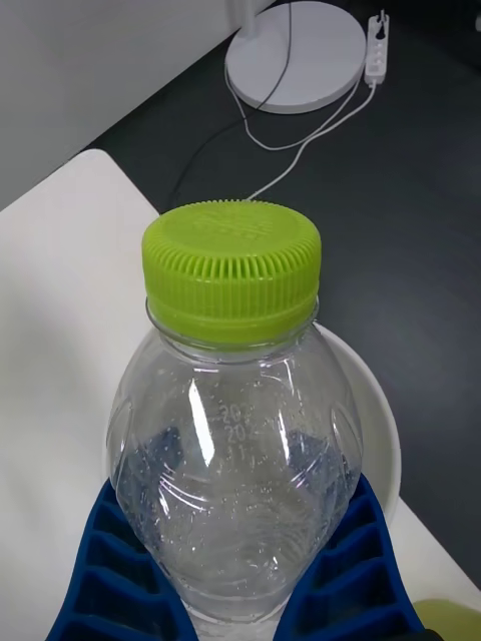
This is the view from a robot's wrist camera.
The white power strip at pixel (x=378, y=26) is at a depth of 62.5 inches.
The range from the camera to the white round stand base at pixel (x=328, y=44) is 62.9 inches.
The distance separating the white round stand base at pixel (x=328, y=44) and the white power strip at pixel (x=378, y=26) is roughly 8.4 inches.
